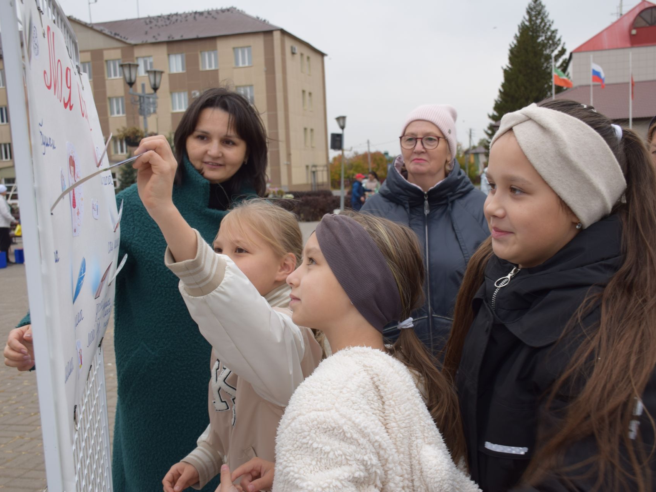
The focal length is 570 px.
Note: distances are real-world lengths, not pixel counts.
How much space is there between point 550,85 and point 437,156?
152 feet

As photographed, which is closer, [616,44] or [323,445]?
[323,445]

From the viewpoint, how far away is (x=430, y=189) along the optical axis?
10.0 feet

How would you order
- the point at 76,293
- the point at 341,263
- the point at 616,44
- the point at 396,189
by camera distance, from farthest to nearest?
the point at 616,44, the point at 396,189, the point at 341,263, the point at 76,293

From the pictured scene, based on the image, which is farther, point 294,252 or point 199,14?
point 199,14

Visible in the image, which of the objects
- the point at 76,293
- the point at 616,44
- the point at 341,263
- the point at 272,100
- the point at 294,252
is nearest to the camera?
the point at 76,293

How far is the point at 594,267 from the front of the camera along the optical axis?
3.97 ft

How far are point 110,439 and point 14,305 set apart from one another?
6.10 m

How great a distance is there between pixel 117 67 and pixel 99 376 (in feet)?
143

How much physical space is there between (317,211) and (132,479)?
924 inches

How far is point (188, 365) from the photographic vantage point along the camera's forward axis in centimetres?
205

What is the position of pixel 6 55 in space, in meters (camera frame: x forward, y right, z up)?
(0.80, -0.45, 0.26)

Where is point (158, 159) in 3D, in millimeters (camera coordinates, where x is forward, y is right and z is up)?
(1292, -381, 194)

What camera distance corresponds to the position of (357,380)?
1.27m

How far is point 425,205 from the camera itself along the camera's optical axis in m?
3.09

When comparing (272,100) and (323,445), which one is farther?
(272,100)

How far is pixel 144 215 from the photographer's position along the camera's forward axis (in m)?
2.03

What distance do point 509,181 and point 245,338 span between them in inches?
28.8

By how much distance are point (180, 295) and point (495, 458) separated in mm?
1214

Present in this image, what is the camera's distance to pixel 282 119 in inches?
1532

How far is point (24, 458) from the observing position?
411 cm

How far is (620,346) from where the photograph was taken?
1.12 metres

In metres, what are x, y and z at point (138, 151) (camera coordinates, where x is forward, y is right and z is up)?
(1.31, -0.43, 0.22)
